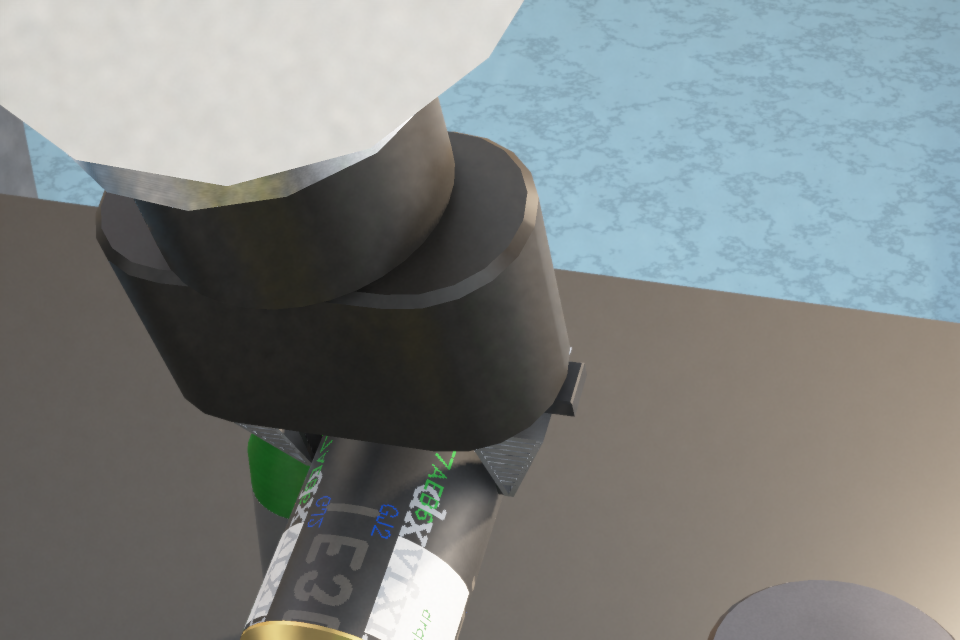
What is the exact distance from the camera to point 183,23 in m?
0.21

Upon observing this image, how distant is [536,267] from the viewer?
0.33 metres

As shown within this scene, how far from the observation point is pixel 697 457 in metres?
0.69

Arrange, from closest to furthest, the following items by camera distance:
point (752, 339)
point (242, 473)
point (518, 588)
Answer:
point (518, 588) < point (242, 473) < point (752, 339)

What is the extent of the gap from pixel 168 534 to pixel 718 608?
23.8 centimetres

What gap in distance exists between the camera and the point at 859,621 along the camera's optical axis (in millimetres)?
437

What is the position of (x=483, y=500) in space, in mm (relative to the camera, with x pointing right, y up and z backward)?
(1, -48, -399)

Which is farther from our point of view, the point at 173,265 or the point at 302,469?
the point at 302,469

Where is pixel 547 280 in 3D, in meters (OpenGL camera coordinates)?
(0.015, 0.009, -0.334)

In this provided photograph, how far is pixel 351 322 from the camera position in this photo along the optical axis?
0.32 metres

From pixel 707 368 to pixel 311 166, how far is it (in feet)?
1.65

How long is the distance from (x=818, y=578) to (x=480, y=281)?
1.194ft

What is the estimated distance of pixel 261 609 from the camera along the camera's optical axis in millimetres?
374

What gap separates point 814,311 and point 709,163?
6.112 ft

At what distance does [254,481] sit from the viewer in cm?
52.7

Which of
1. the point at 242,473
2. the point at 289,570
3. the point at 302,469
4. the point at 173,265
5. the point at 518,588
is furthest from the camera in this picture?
the point at 242,473

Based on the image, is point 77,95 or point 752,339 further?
point 752,339

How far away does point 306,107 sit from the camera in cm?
23.0

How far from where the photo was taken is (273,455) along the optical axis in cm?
51.4

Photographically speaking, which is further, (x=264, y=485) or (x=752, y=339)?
(x=752, y=339)

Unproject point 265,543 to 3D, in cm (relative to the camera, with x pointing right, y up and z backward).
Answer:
(-7.7, -8.1, -53.9)

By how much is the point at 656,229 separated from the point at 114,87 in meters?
2.25

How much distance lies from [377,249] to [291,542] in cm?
11.0
